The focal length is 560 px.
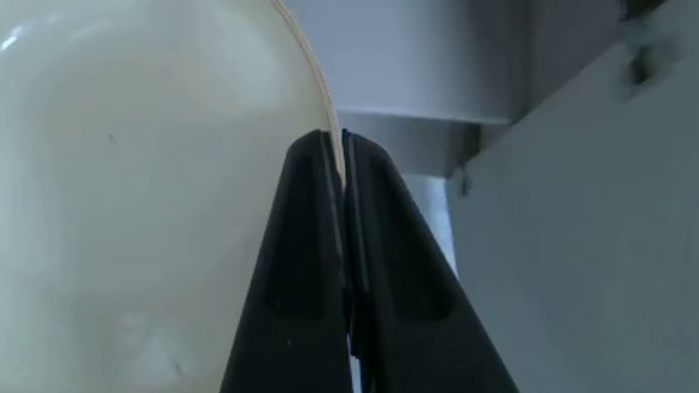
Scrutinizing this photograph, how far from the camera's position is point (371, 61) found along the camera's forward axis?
1.923ft

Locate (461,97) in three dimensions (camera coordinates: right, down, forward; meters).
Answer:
(0.116, -0.105, 0.590)

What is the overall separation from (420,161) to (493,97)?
284 mm

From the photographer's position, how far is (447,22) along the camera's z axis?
0.592 meters

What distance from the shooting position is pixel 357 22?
587mm

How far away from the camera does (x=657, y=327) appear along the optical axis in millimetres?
373

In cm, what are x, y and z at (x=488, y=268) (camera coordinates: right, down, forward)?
(16.4, 8.5, 68.5)

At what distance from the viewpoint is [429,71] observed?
589 millimetres

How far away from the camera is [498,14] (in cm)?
59.4

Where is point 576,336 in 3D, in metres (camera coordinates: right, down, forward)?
(0.184, 0.114, 0.478)

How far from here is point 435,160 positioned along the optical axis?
86.8 cm

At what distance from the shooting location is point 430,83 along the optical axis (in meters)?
0.588

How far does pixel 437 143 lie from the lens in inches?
34.02
